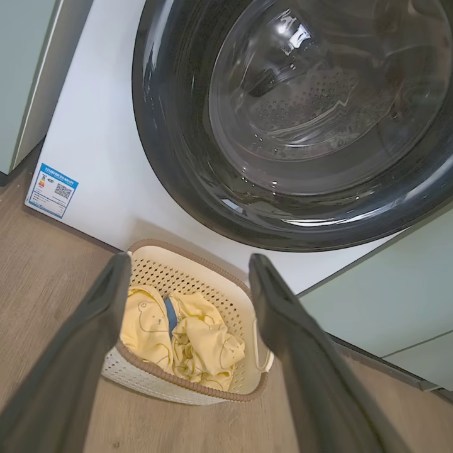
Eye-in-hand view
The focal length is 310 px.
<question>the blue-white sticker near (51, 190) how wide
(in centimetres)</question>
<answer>7.0 centimetres, roughly.</answer>
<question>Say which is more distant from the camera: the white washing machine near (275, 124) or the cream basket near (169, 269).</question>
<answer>The cream basket is further.</answer>
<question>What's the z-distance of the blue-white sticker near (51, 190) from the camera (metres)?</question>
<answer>Approximately 0.566 metres.</answer>
